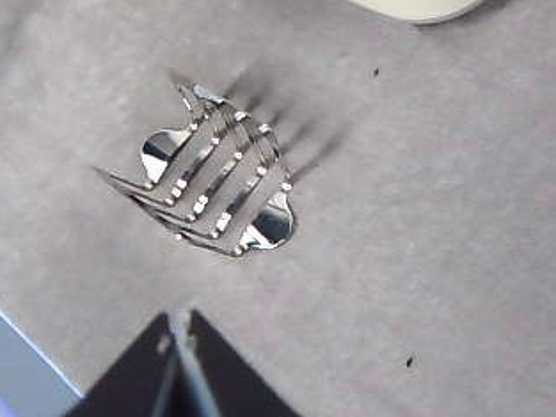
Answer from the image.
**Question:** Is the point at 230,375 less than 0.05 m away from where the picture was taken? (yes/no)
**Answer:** no

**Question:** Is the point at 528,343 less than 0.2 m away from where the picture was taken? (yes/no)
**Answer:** no

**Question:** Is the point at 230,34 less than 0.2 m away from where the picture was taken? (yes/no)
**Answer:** no

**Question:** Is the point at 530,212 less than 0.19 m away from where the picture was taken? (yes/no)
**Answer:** no

